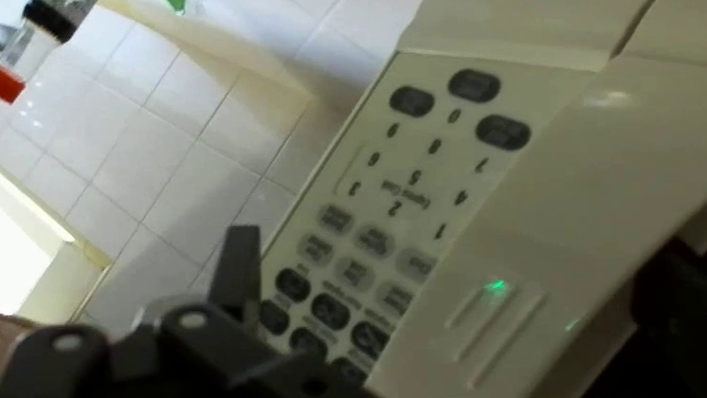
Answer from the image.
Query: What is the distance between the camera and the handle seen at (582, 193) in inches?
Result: 6.6 inches
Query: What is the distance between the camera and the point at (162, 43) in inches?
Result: 33.1 inches
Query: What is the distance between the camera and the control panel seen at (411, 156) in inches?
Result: 8.8 inches
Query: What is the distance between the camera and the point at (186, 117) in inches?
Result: 30.5 inches
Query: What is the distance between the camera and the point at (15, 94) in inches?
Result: 23.4 inches
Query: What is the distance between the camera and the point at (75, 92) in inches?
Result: 34.7 inches
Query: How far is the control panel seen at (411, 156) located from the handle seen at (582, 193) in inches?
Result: 2.6 inches
